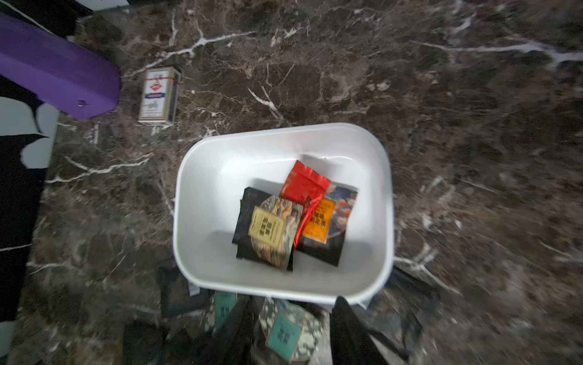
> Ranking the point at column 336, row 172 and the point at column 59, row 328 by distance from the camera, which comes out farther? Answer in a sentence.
Between the point at column 59, row 328 and the point at column 336, row 172, the one that lies farther from the camera is the point at column 59, row 328.
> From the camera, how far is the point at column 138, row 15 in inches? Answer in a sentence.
The estimated depth of the point at column 138, row 15 from the camera is 15.7 in.
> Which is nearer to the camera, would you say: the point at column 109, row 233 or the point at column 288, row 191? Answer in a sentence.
For the point at column 109, row 233 versus the point at column 288, row 191, closer to the camera is the point at column 288, row 191.
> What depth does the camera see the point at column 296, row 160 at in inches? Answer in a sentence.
Relative to the camera, the point at column 296, row 160 sits at a depth of 10.8 in.
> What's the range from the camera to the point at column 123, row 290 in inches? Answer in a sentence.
Judging by eye, the point at column 123, row 290 is 13.4 in from the camera.
